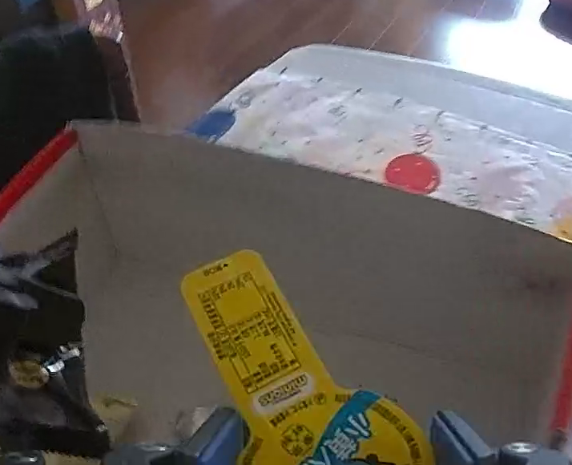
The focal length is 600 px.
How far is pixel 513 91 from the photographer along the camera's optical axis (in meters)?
0.495

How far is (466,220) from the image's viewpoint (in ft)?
0.806

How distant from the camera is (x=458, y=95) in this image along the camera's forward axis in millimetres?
494

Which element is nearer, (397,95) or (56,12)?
(397,95)

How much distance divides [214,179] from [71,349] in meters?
0.133

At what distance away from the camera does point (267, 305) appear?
157mm

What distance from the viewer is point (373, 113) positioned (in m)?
0.479

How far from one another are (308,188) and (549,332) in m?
0.134

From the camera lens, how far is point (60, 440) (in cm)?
18.3

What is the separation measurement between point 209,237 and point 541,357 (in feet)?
0.620

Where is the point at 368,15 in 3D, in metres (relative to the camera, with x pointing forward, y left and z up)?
(2.303, -0.318, 0.885)

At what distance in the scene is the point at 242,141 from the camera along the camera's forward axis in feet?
1.525

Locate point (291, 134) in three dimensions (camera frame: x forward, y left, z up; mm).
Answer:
(467, -3, 77)

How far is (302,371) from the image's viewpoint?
0.147 m

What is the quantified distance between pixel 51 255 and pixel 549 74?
2.118m

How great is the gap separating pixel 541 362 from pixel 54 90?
1.756 ft

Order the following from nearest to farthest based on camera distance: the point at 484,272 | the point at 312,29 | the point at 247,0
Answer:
the point at 484,272, the point at 312,29, the point at 247,0

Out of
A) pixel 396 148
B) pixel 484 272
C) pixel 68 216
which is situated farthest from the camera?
pixel 396 148

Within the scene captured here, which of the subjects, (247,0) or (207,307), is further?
(247,0)

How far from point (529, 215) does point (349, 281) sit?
16.3 cm

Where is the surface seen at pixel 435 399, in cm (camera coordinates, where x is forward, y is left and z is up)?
(29.4, -7.7, -8.6)

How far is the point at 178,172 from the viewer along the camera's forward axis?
311mm

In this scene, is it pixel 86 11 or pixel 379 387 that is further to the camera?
pixel 86 11
